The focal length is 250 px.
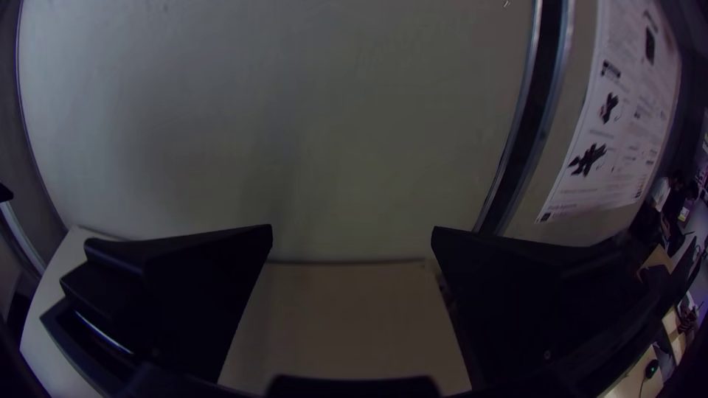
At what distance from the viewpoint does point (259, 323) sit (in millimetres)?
404

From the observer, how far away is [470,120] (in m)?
0.423

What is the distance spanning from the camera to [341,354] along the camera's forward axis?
371 millimetres

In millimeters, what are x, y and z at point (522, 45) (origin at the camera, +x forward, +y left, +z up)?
(352, -315, 229)

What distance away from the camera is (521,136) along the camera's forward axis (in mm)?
441

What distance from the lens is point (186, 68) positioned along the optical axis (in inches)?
13.20

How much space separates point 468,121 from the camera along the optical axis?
42.4 cm

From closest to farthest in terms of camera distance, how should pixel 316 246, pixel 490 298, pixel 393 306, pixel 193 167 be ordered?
pixel 490 298, pixel 193 167, pixel 393 306, pixel 316 246

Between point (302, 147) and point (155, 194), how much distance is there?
381 mm

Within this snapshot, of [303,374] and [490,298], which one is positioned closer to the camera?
[490,298]

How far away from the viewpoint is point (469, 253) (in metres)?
0.076

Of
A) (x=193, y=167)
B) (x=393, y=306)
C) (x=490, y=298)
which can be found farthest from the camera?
(x=393, y=306)

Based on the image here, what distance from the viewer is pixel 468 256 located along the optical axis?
0.076 meters

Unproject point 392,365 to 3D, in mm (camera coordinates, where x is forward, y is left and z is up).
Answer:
(355, -73, -360)

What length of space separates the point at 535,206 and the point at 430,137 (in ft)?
1.311

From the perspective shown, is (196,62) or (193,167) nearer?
(196,62)

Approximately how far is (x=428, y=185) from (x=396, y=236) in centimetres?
14.8

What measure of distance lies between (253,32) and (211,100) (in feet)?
0.442

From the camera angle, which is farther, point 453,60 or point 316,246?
point 316,246

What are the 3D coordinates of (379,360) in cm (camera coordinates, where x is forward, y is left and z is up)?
(36.3, -4.9, -35.2)

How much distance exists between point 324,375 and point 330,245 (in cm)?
29.0

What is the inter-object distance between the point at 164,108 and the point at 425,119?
47.4 cm

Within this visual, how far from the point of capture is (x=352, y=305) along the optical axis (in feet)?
1.537
